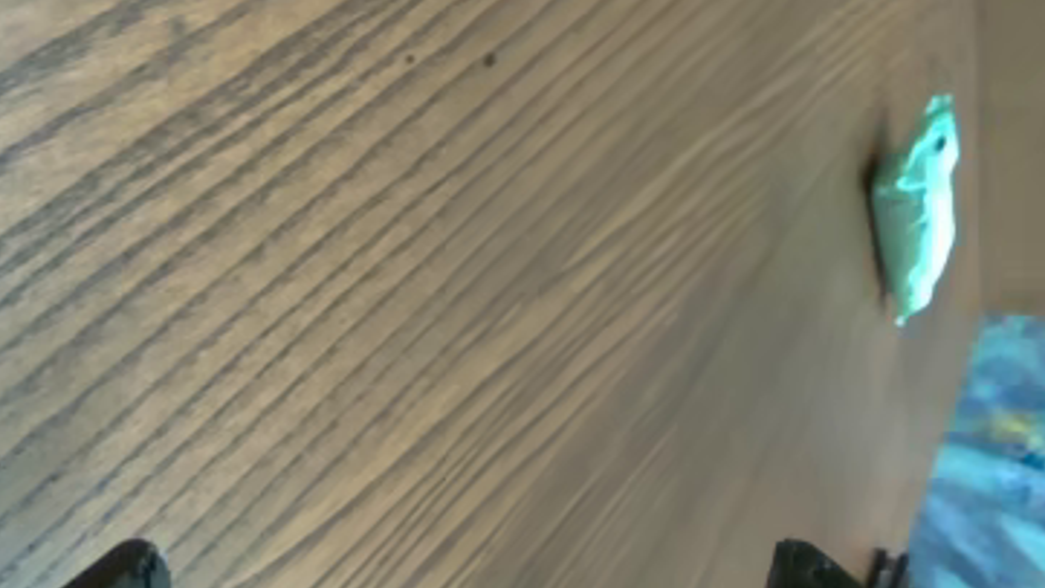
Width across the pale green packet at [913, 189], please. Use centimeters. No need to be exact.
I'd put it at 5 centimeters.
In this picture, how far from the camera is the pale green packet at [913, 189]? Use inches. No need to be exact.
Around 21 inches.
